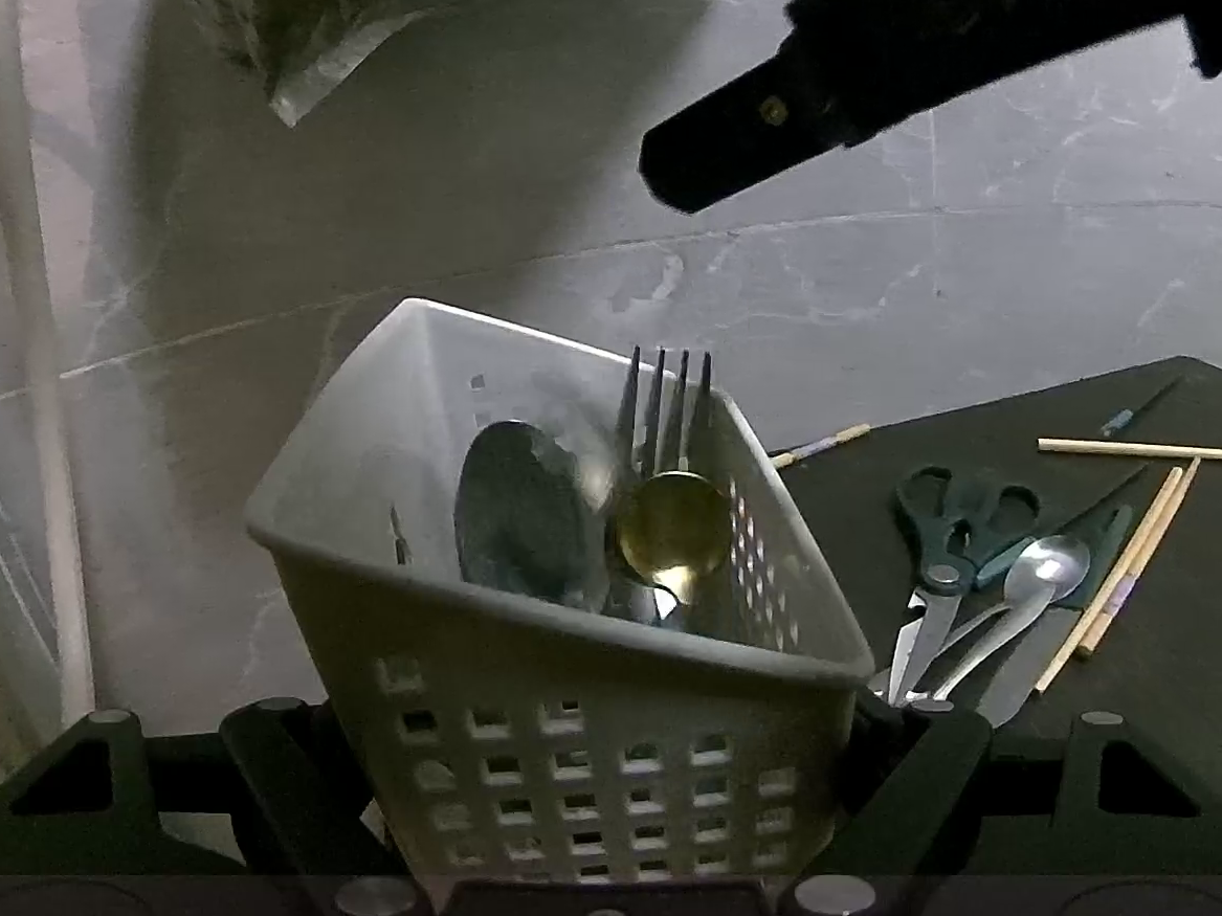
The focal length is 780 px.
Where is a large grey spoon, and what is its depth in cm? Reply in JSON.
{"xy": [525, 527], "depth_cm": 18.9}
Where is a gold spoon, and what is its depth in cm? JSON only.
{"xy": [671, 532], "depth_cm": 19.2}
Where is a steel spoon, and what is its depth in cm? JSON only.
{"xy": [1032, 584], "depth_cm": 32.5}
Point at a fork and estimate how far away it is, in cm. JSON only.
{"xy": [661, 439], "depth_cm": 20.2}
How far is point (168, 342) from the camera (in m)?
0.366
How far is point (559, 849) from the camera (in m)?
0.116
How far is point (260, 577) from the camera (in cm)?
43.4
